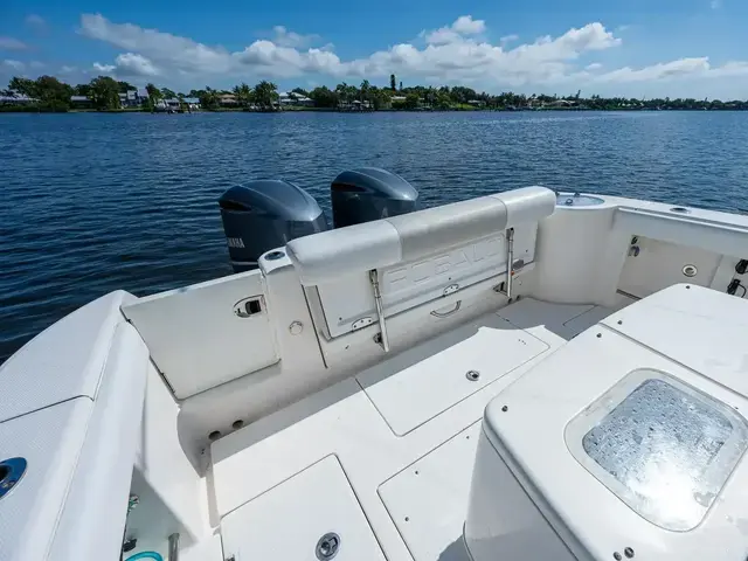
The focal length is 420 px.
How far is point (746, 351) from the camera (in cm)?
146.6
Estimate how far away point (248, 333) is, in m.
2.219
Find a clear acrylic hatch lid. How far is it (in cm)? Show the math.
Position in the image: (577, 200)
Opposite edges: (556, 199), (604, 201)
Span in pixels = sqrt((604 - 556)^2 + (201 - 199)^2) = 48 px
Actual span: about 35.3 cm
Distance = focal length * actual span / span in pixels = 420 * 35.3 / 48 = 308.9 cm
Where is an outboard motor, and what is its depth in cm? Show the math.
Position in the image: (265, 219)
Opposite edges: (226, 234), (314, 200)
Span in pixels = sqrt((314 - 226)^2 + (234 - 200)^2) = 94 px
Actual span: about 65.7 cm
Distance = focal length * actual span / span in pixels = 420 * 65.7 / 94 = 293.6 cm
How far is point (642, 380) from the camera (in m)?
1.415
